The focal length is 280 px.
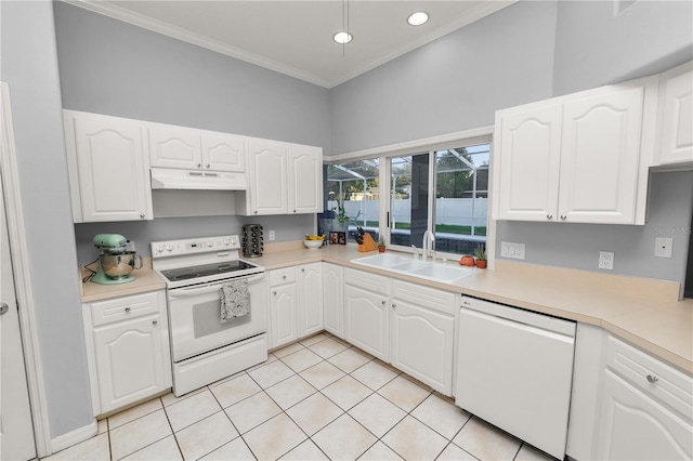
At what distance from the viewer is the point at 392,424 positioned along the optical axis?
1.90m

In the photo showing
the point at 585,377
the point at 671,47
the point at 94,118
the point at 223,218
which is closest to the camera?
the point at 671,47

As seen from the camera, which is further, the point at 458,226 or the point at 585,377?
the point at 458,226

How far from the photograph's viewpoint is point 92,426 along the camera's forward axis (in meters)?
1.81

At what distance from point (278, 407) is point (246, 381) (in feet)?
1.50

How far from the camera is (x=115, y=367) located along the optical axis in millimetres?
1917

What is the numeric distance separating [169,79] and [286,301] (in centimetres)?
231

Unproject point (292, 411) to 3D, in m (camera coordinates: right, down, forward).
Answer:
(-0.38, 1.29, 2.02)

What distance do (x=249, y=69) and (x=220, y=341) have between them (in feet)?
8.95

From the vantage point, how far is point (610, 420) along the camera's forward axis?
4.47 ft

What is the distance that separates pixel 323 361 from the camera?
2.64 m

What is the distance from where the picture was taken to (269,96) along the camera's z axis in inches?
127

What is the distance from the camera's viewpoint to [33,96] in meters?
1.54

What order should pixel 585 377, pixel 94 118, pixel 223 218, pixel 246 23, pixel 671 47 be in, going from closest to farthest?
pixel 671 47 → pixel 585 377 → pixel 94 118 → pixel 246 23 → pixel 223 218

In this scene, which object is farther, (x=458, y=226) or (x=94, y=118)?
(x=458, y=226)

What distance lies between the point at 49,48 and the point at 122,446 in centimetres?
234

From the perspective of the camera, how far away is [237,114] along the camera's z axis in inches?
118

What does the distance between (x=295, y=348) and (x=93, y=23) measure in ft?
10.6

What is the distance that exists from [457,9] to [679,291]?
2.44m

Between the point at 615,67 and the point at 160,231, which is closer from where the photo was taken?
the point at 615,67

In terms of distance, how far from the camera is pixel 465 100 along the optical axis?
2.46 metres

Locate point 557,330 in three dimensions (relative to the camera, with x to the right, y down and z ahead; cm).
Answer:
(113, 54, 153)

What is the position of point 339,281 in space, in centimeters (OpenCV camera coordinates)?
(-7, 52, 288)
